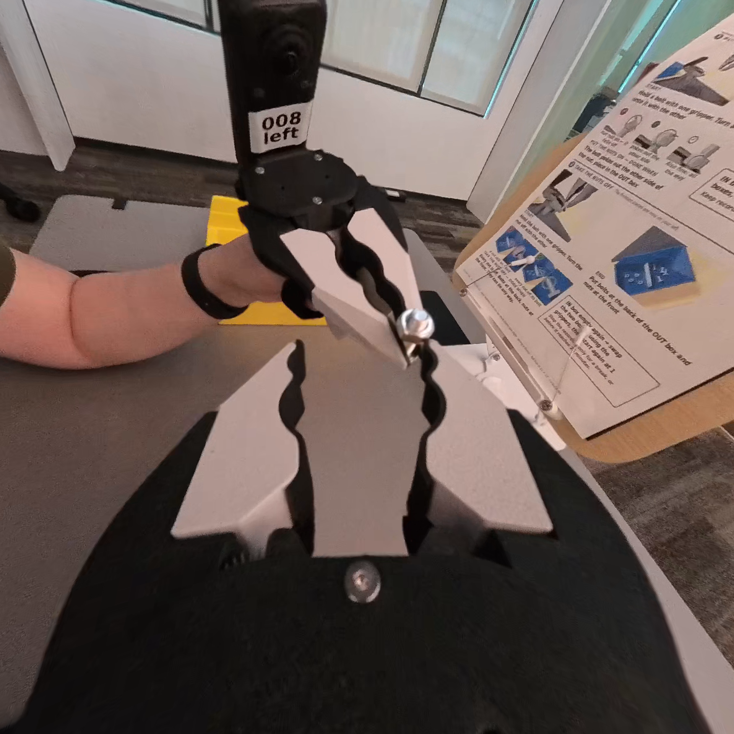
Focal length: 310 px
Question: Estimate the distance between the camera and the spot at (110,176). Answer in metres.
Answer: 1.96 m

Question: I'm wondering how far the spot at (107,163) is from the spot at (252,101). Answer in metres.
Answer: 2.80 m

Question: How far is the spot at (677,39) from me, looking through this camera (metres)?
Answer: 2.87 m

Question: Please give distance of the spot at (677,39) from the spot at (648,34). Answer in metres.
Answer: 0.40 m

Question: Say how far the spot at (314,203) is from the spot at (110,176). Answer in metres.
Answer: 2.64 m

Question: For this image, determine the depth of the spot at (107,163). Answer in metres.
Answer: 2.05 m

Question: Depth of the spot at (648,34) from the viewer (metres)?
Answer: 2.75 m

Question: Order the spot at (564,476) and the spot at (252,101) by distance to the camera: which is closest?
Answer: the spot at (564,476)

